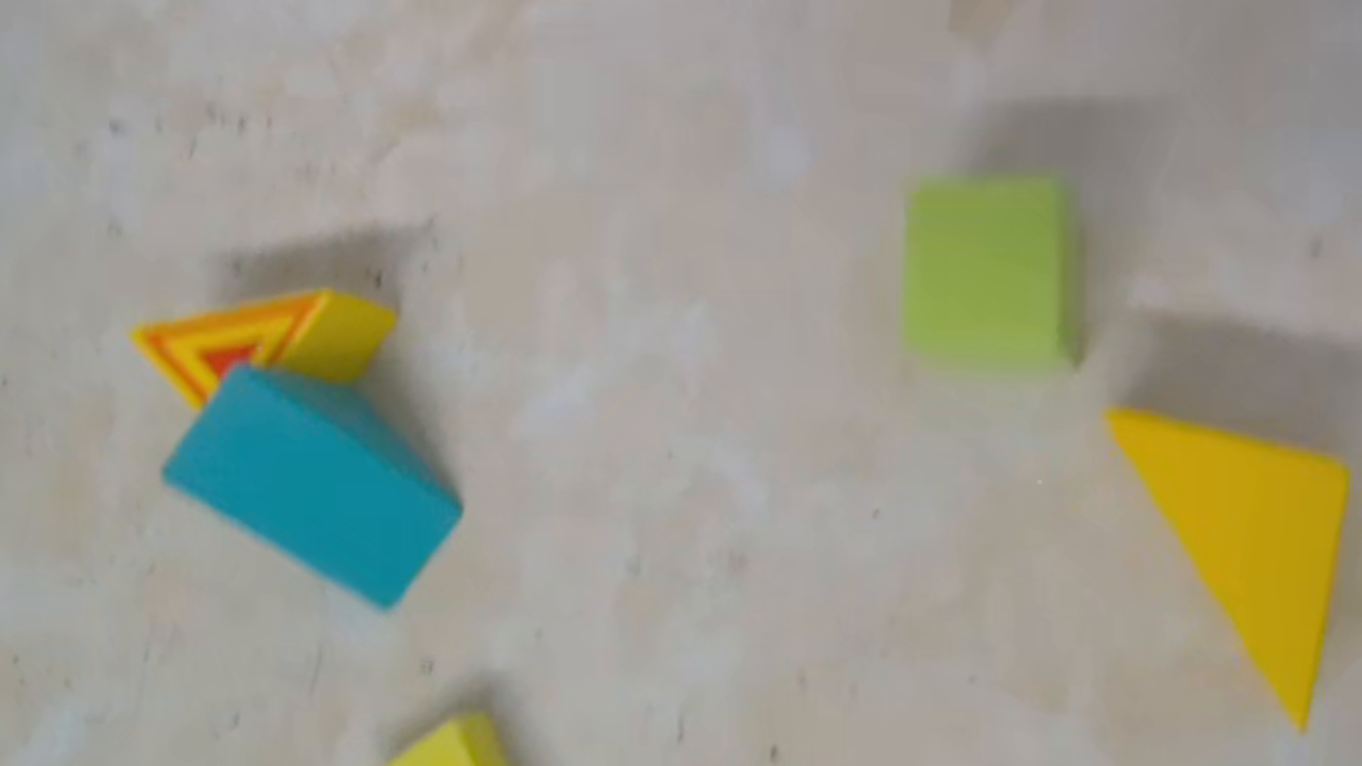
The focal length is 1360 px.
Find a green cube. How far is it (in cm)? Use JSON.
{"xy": [988, 270], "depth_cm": 24.8}
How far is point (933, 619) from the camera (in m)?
0.266
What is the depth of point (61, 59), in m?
0.373
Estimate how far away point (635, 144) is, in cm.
31.1
